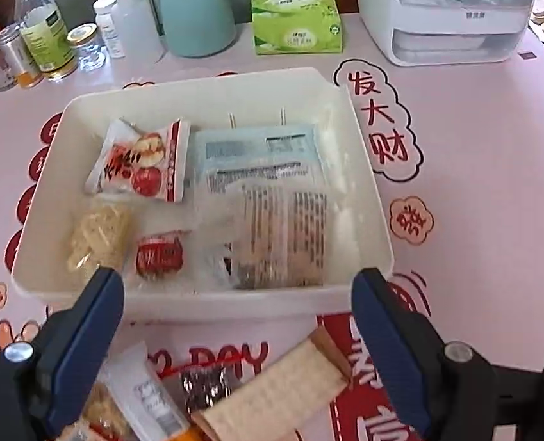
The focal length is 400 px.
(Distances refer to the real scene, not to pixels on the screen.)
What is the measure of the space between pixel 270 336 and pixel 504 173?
0.32m

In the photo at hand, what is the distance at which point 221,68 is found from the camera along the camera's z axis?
1.727 ft

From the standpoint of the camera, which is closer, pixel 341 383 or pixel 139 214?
pixel 341 383

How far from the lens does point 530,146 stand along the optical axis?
42.2 centimetres

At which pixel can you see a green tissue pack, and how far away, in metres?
[296,28], 0.493 metres

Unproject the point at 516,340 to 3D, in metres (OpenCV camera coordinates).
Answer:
(0.234, 0.121, 0.310)

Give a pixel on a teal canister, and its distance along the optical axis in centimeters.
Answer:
(197, 8), 47.3 centimeters

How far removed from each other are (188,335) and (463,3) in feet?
1.65

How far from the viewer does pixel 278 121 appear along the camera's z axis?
439 millimetres

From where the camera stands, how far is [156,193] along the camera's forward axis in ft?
1.28

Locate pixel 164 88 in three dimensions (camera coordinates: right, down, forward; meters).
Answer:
(-0.113, -0.140, 0.388)

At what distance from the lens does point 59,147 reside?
1.187 feet

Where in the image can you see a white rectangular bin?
(371, 164)

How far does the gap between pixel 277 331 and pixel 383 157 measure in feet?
0.74

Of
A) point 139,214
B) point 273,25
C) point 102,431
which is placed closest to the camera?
point 102,431

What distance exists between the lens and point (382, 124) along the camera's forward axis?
0.45 metres

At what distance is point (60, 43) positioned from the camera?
19.89 inches

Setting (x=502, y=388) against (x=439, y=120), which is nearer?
(x=502, y=388)

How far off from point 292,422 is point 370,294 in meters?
0.23

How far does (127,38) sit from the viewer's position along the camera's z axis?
0.51 m
